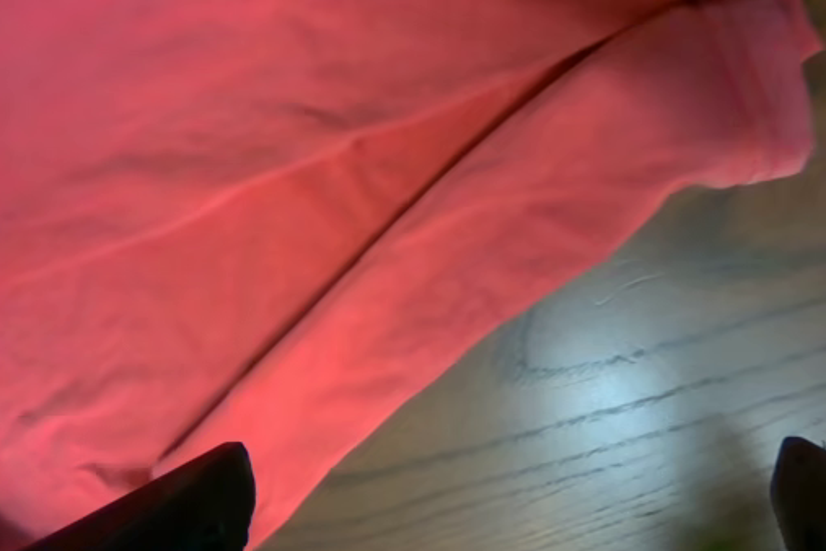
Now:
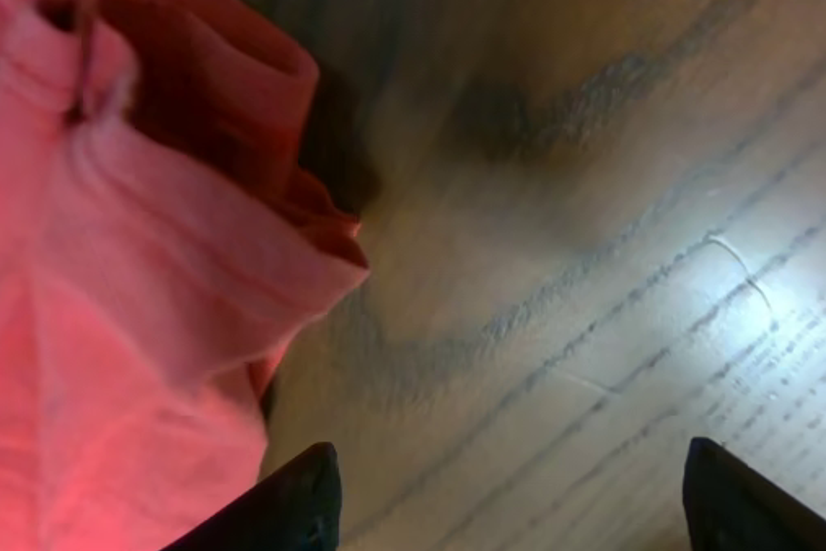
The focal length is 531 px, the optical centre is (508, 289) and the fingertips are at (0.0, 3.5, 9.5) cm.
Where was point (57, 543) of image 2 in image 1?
[373, 268]
